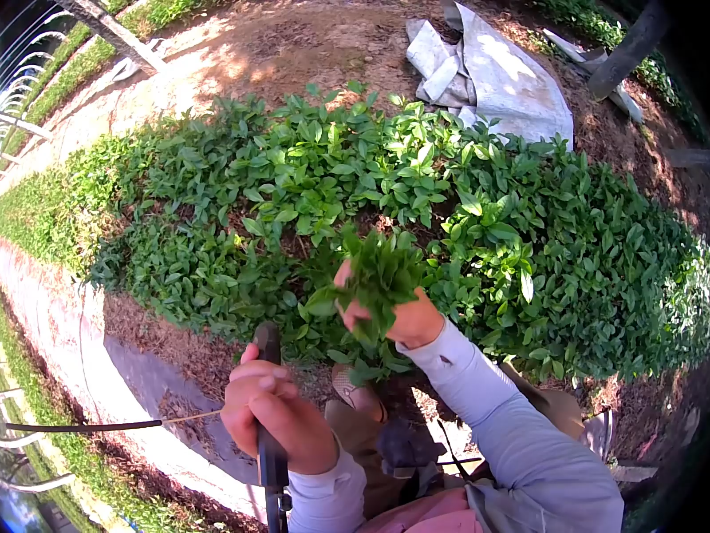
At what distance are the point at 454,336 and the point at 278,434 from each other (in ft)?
0.708

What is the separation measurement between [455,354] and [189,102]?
1249 mm

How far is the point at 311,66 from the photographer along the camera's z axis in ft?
2.529

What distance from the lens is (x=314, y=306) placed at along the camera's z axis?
0.790 ft

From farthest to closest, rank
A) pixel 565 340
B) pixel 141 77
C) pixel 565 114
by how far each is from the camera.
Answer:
pixel 141 77
pixel 565 114
pixel 565 340

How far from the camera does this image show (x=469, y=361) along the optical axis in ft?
0.970

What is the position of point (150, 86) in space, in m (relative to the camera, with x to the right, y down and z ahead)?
(-1.030, -0.937, 0.873)

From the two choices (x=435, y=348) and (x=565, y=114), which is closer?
(x=435, y=348)

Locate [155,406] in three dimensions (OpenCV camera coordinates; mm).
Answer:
(-764, 555, 743)

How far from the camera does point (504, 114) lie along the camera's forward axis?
666 millimetres

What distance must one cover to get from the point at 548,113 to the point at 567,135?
10.8 centimetres

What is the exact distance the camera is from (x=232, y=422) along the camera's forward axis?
148 millimetres

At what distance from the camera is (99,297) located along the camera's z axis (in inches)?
36.41

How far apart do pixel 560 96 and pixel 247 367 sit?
3.848 ft

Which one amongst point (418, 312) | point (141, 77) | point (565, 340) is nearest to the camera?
point (418, 312)

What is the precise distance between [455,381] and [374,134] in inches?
19.77

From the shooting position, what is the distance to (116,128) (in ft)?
2.981

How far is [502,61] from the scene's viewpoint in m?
0.651

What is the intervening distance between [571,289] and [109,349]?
1.695 m

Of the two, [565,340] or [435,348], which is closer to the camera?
[435,348]

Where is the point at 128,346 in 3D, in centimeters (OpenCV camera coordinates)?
(-96.7, 35.3, 83.8)

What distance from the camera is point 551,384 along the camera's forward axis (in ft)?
2.356
